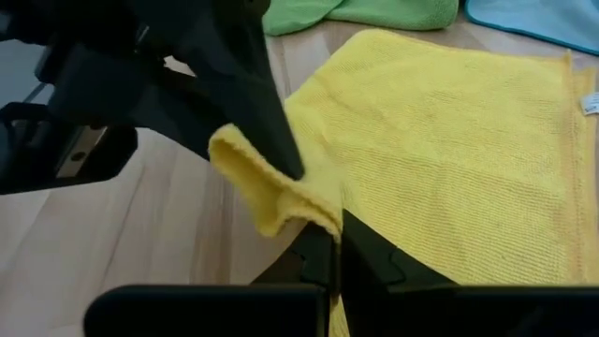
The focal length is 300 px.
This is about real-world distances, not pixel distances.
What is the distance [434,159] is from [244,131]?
14.4 centimetres

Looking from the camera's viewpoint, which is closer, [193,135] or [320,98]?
[193,135]

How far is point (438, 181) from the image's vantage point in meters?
0.19

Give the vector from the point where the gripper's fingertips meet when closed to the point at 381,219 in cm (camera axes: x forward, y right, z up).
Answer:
(6.4, 3.5, -1.0)

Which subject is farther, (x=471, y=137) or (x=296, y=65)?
(x=296, y=65)

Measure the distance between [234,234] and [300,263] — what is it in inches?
4.75

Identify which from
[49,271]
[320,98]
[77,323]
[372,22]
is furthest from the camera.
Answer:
[372,22]

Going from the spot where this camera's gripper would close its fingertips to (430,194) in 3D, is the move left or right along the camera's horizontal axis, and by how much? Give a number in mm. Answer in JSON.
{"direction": "right", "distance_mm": 67}

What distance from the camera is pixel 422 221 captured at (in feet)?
0.55

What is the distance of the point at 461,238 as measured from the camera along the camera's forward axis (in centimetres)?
15.9

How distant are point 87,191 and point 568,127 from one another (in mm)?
339

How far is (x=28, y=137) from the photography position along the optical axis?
120 millimetres

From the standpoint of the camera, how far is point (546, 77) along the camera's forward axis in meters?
0.24

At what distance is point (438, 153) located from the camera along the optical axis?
20.1cm

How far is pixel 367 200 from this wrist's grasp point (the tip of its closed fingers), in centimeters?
7.9

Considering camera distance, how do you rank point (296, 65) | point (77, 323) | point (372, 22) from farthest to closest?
point (372, 22), point (296, 65), point (77, 323)

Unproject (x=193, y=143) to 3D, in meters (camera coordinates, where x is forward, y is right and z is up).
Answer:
(0.105, -0.037, 0.009)

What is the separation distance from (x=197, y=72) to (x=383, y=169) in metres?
0.14

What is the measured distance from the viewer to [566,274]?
0.14m

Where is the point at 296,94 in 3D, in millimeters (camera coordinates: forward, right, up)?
(269, -4, 66)

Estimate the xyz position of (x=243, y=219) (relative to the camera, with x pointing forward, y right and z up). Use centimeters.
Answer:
(18.6, -3.5, -3.1)

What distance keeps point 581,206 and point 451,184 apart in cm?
6.5

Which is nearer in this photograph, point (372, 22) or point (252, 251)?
point (252, 251)

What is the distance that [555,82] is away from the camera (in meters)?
0.23

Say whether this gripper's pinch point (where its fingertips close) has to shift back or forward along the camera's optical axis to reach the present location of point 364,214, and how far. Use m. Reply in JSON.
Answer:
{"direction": "forward", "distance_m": 0.067}

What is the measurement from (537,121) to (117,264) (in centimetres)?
28.7

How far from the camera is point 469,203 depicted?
0.17 meters
